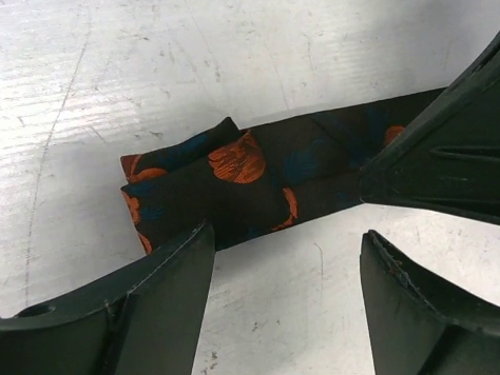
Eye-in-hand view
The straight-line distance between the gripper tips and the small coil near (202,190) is 5 cm.
